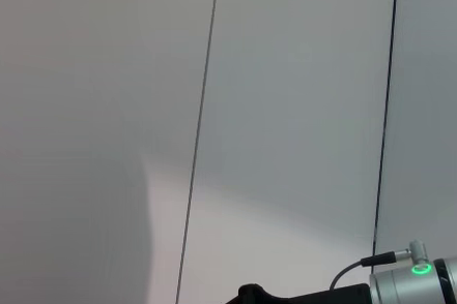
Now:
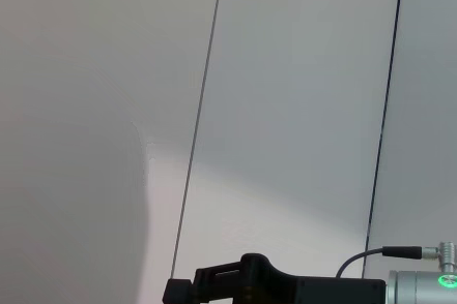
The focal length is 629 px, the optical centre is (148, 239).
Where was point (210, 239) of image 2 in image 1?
[214, 259]
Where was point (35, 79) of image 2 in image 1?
[36, 115]
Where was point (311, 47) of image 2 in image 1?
[304, 66]
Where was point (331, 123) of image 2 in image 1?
[328, 139]
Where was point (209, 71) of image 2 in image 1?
[205, 97]
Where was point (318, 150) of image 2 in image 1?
[317, 166]
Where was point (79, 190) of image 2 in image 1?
[82, 219]
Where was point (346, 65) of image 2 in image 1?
[340, 82]
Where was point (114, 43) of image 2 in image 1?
[110, 77]
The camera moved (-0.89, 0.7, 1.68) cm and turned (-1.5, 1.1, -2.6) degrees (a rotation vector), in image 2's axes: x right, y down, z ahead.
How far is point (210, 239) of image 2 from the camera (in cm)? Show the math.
In image 1: (214, 259)
Lens distortion: small
Corrected for the turn = (214, 259) rotated by (1.5, -1.1, 2.6) degrees = (201, 245)
Disparity in x = 201 − 210 = -9 px, too small to triangulate
Depth by eye ≈ 66.9 cm
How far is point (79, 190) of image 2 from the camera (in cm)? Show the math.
In image 1: (82, 219)
Lens distortion: small
Corrected for the turn = (82, 219) rotated by (1.5, -1.1, 2.6) degrees = (71, 199)
Disparity in y = 199 − 190 = 9 px, too small to triangulate
Depth by eye ≈ 54.5 cm
